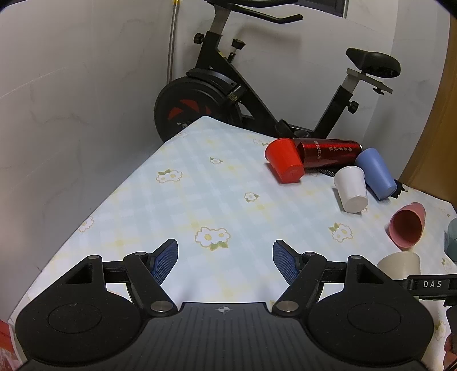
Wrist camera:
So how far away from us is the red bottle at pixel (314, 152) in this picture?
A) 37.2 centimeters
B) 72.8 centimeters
A)
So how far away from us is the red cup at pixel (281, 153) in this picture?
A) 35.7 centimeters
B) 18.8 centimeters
A)
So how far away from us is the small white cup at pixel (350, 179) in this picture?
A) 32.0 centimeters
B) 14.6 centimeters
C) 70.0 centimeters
A)
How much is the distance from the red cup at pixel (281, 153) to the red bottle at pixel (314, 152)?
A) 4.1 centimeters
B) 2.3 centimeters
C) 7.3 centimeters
C)
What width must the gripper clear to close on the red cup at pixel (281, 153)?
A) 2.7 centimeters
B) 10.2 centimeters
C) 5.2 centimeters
C)
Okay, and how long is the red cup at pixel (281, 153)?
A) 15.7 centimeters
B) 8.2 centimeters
B)
